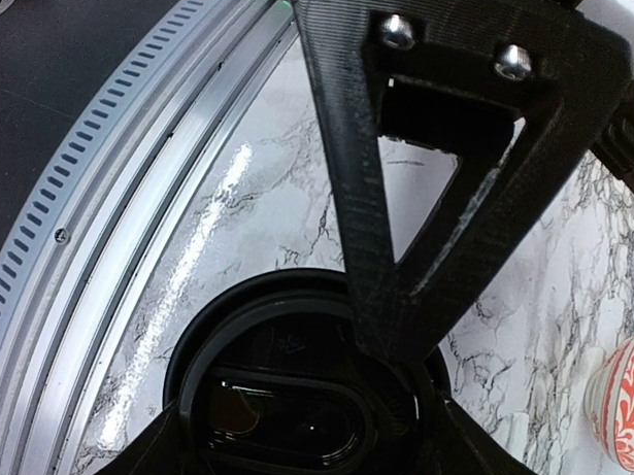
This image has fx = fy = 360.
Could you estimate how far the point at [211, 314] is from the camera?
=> Looks like 101 mm.
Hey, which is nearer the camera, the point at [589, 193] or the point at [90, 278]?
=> The point at [90, 278], by the look of it.
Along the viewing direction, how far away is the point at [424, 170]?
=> That's 247 mm.
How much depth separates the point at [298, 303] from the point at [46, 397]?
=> That's about 79 mm.
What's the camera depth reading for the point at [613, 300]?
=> The point at [613, 300] sits about 242 mm away.
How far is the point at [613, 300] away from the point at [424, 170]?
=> Best guess: 220 mm.
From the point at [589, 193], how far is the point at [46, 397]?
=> 474 mm or so.
